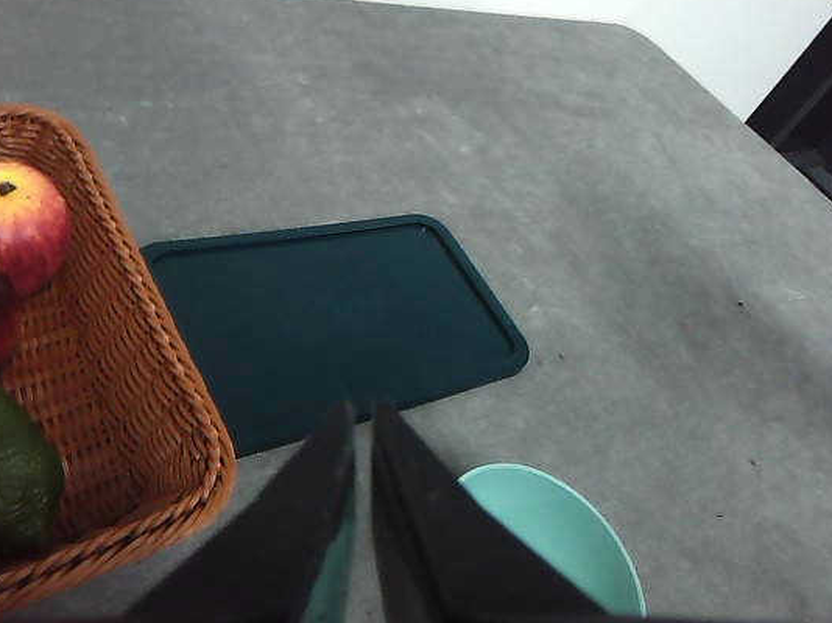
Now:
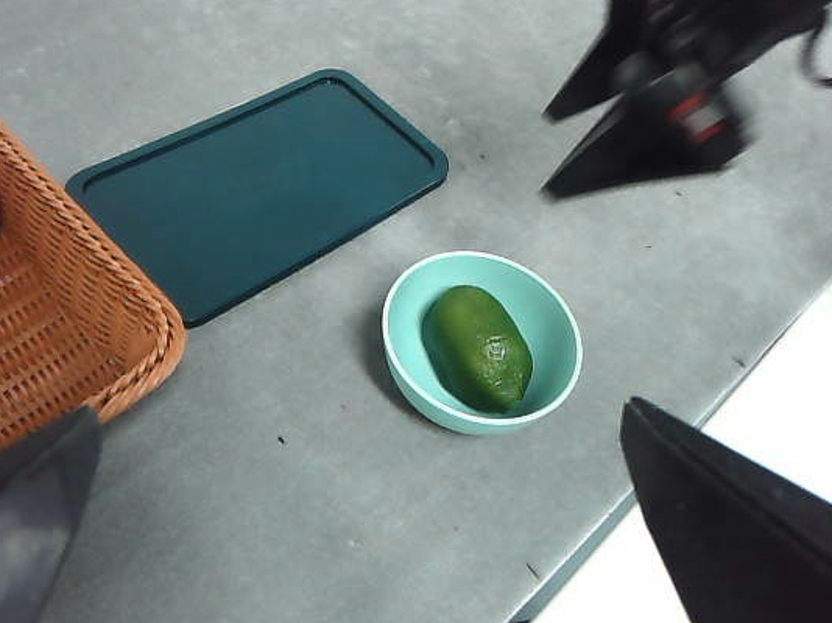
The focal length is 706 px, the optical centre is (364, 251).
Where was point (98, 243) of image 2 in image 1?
[167, 338]
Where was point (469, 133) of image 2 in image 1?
[551, 327]
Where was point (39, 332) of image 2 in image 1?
[60, 414]
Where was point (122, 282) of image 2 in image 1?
[180, 391]
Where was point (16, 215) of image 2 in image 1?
[79, 272]
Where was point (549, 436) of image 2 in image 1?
out of view
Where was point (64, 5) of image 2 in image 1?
[183, 69]
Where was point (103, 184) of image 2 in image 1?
[174, 264]
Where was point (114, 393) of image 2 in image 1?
[140, 533]
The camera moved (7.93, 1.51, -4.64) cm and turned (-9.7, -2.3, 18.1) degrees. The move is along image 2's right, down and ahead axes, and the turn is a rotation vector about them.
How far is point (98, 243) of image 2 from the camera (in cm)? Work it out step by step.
Same point in image 1: (167, 338)
Lens distortion: small
Corrected for the turn = (167, 338) rotated by (9.7, 2.3, -18.1) degrees = (217, 271)
Parallax in x = 217 - 98 = 119 px
Pixels from centre = 217 - 364 = -147 px
Depth = (focal length * move right - pixels from centre * move ahead) / parallax = (706 * 7.93 - (-147) * (-4.64)) / 119 = (5598.58 - 682.08) / 119 = 4916.5 / 119 = 41.3 cm
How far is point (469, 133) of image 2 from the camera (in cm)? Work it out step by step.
Same point in image 1: (551, 327)
Lens distortion: small
Corrected for the turn = (551, 327) rotated by (9.7, 2.3, -18.1) degrees = (578, 142)
Parallax in x = 578 - 469 = 109 px
Pixels from centre = 578 - 364 = 214 px
Depth = (focal length * move right - pixels from centre * move ahead) / parallax = (706 * 7.93 - 214 * (-4.64)) / 109 = (5598.58 - (-992.96)) / 109 = 6591.54 / 109 = 60.5 cm
